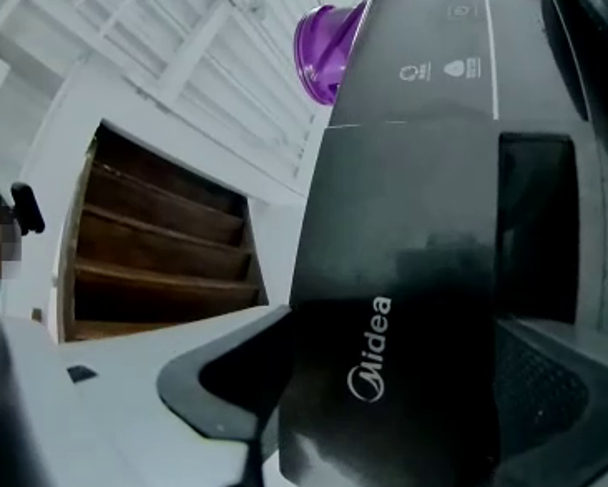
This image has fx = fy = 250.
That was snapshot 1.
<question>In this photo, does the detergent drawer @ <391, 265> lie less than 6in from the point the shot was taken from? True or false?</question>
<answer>True.</answer>
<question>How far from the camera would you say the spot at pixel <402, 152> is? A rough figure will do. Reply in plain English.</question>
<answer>The scene depth at the spot at pixel <402, 152> is 4in.</answer>
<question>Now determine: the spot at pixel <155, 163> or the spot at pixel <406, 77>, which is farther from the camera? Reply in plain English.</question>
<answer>Comparing how far the spot at pixel <155, 163> and the spot at pixel <406, 77> are from the camera, the farther is the spot at pixel <155, 163>.</answer>
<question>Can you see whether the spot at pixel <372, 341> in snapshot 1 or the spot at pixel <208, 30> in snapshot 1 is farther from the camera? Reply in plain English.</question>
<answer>When the spot at pixel <372, 341> in snapshot 1 and the spot at pixel <208, 30> in snapshot 1 are compared by camera distance, the farther is the spot at pixel <208, 30> in snapshot 1.</answer>
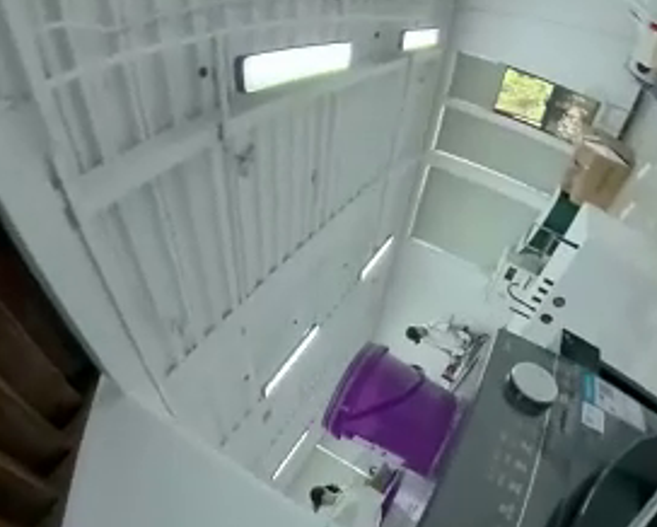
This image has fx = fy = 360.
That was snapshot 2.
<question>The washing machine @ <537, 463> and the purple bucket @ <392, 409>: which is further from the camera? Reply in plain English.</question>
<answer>Looking at the washing machine @ <537, 463> and the purple bucket @ <392, 409>, the one further back is the purple bucket.</answer>
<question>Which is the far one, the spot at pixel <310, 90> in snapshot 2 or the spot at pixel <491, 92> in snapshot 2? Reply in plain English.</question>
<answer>Of the spot at pixel <310, 90> in snapshot 2 and the spot at pixel <491, 92> in snapshot 2, the one farther from the camera is the spot at pixel <491, 92> in snapshot 2.</answer>
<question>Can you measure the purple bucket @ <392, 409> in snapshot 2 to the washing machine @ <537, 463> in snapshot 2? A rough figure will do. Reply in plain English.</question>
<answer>Taking depth into account, the purple bucket @ <392, 409> in snapshot 2 and the washing machine @ <537, 463> in snapshot 2 are 8in apart.</answer>
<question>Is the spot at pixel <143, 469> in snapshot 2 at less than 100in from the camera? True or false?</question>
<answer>True.</answer>
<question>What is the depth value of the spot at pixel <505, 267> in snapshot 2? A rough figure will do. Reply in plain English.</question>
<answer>The spot at pixel <505, 267> in snapshot 2 has a depth from the camera of 218in.</answer>
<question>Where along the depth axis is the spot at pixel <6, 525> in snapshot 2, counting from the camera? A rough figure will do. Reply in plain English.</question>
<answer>The camera's distance to the spot at pixel <6, 525> in snapshot 2 comes out to 35in.</answer>
